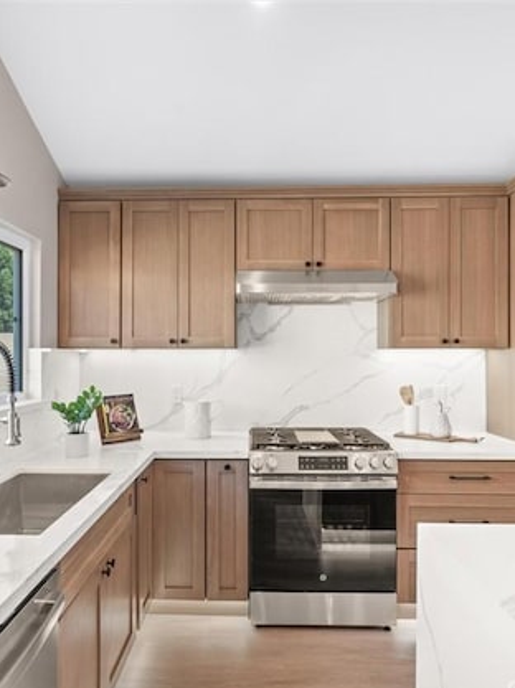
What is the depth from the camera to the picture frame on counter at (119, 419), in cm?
325.4
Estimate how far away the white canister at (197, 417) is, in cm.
337.3
